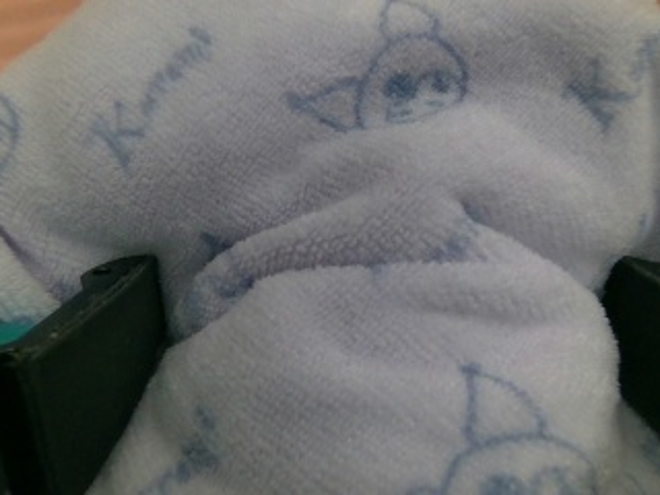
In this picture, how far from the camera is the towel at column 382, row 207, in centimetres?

About 7.4 centimetres.

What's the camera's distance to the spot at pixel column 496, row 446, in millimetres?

About 64 millimetres.

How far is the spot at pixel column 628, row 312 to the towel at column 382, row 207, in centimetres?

About 5.3 centimetres.

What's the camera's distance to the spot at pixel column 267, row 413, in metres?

About 0.068 metres.

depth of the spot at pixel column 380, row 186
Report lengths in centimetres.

About 7.5 centimetres.

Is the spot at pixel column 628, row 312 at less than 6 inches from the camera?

Yes.

